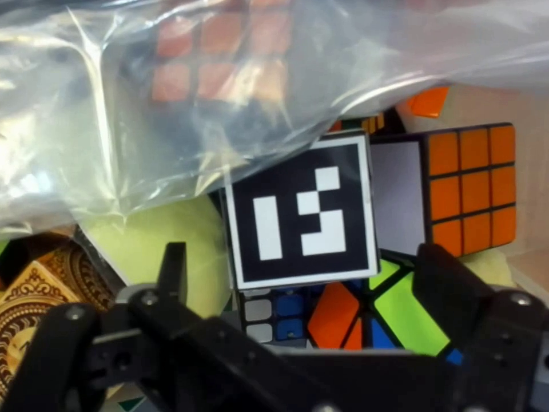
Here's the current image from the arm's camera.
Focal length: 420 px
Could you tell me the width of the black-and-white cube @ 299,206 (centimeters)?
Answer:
5.5 cm
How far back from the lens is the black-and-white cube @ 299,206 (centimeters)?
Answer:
16.0 cm
